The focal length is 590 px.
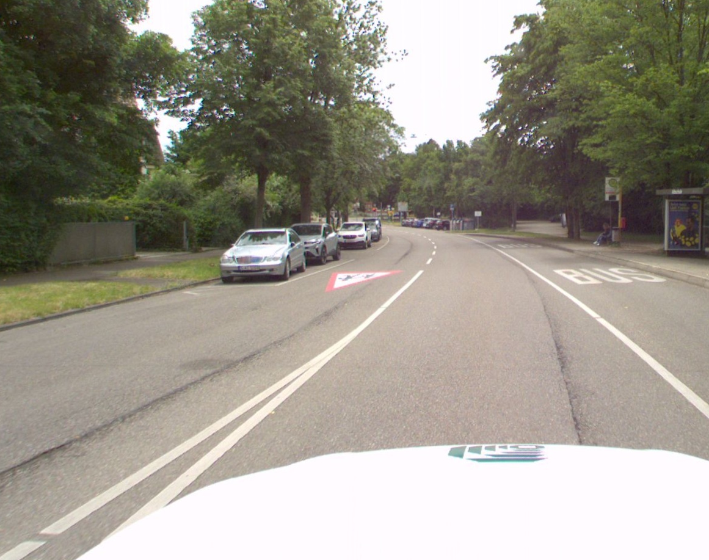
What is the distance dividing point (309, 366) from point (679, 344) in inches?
169

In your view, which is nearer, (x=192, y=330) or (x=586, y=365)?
(x=586, y=365)

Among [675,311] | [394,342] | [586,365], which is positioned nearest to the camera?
[586,365]

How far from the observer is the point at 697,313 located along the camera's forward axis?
8.39 m

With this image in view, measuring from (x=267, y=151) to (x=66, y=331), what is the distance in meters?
13.9

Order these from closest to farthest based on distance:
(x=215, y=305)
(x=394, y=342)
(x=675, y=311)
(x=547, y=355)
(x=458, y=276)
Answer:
(x=547, y=355), (x=394, y=342), (x=675, y=311), (x=215, y=305), (x=458, y=276)

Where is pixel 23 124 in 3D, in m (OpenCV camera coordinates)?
(-7.41, -3.68, 15.68)

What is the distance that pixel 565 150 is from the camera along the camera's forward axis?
3707 cm

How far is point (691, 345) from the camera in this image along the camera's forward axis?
20.8ft

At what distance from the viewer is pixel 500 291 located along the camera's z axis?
475 inches

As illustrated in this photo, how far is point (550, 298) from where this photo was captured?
10.7m

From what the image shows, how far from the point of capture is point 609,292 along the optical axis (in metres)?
11.1

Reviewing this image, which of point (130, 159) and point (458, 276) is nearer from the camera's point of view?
point (458, 276)

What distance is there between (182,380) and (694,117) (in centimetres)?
2156

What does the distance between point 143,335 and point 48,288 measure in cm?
532

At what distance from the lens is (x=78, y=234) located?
21020 millimetres

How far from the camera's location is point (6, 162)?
1603 cm

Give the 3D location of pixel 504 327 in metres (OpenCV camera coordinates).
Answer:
(2.18, 0.68, 8.26)

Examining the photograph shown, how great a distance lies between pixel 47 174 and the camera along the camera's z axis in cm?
1761

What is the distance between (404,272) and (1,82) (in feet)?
34.2

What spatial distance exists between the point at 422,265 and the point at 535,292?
806 centimetres

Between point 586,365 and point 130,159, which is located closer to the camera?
point 586,365

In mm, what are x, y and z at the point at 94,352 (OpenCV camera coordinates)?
(-3052, 837, 8419)
